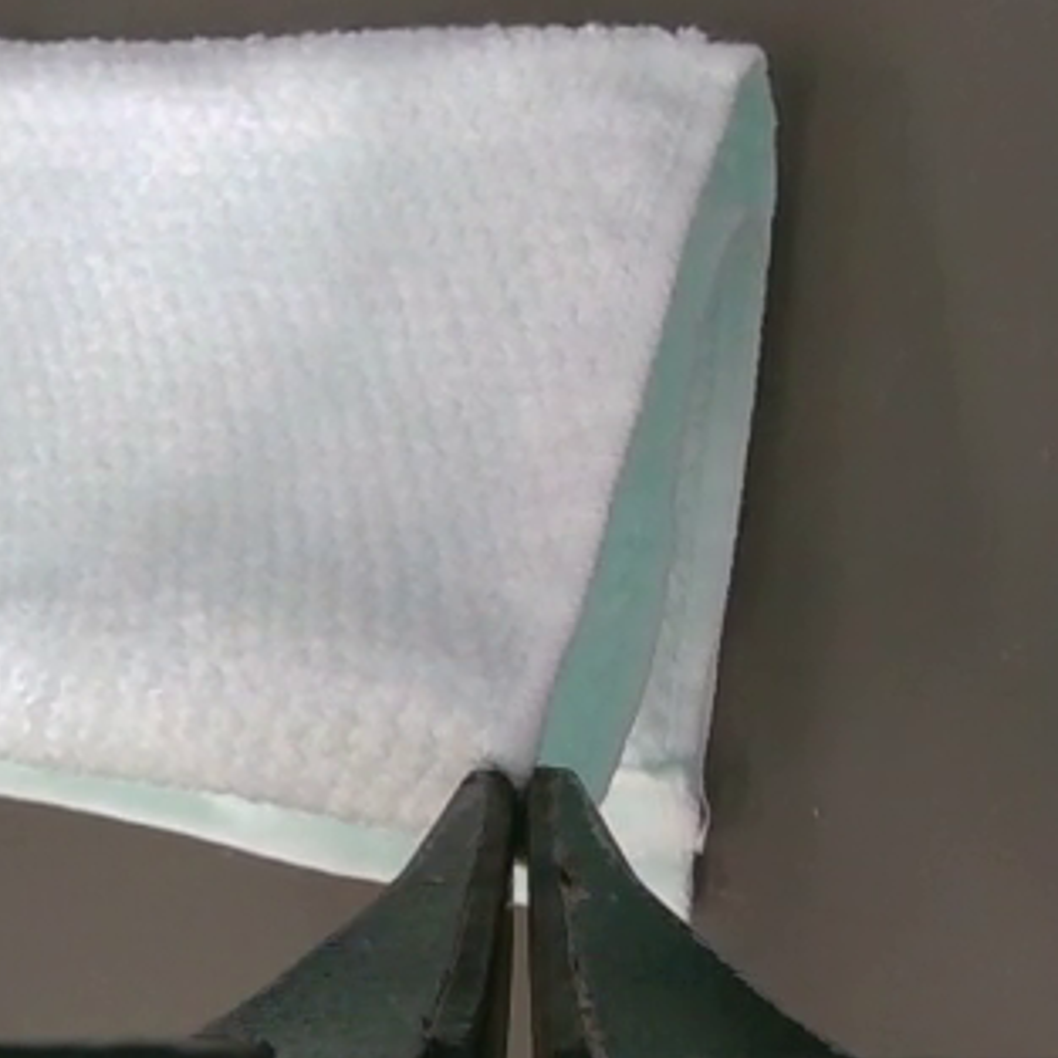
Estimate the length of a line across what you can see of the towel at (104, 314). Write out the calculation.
Real size ≈ 13.6 cm
Opposite edges: (58, 801), (130, 44)
Size in the image = sqrt((130 - 58)^2 + (801 - 44)^2) = 760 px
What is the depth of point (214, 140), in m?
0.210
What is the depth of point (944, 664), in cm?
20.3
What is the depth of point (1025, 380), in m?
0.196
